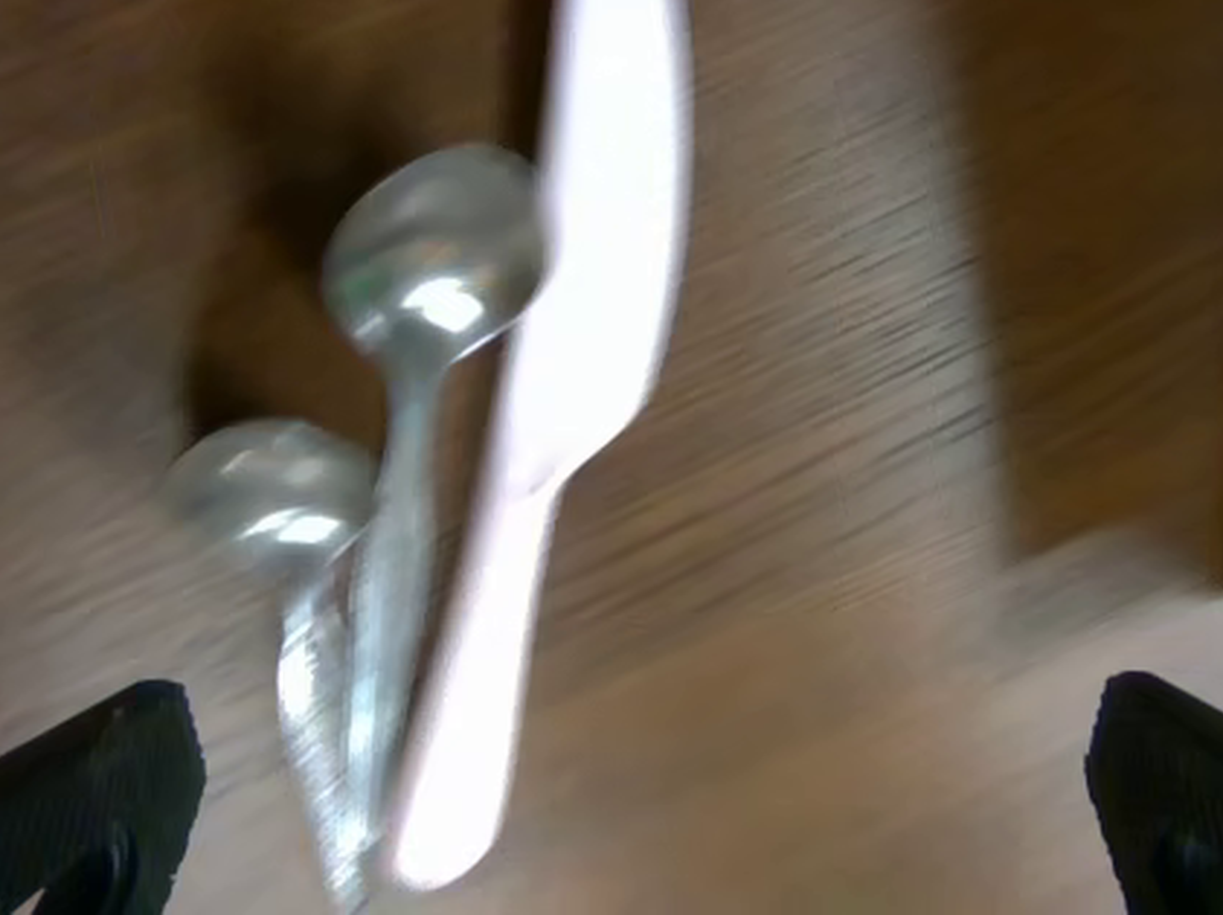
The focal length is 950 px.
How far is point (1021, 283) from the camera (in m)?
0.161
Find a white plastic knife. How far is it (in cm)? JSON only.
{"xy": [585, 347], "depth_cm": 14.1}
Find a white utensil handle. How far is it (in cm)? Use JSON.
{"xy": [463, 730], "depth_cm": 17.3}
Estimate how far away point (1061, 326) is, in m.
0.169
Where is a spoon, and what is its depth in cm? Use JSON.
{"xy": [437, 245], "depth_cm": 11.3}
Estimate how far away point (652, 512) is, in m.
0.163
